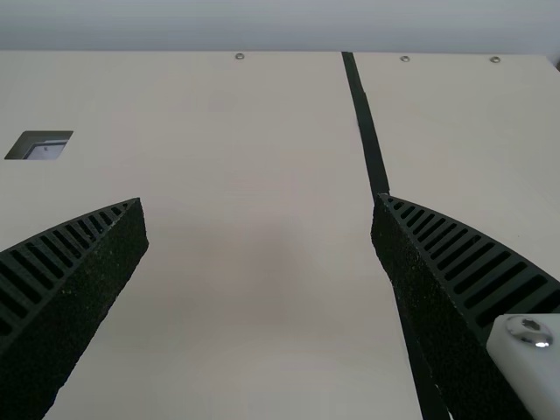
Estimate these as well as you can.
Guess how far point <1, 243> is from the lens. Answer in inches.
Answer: 12.7 inches
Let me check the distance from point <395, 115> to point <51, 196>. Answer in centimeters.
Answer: 41.2 centimeters
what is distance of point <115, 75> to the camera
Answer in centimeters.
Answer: 49.9 centimeters
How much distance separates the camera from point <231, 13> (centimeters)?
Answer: 54.5 centimeters
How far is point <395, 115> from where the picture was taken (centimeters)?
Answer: 44.2 centimeters
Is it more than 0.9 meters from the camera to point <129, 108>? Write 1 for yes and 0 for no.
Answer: 0
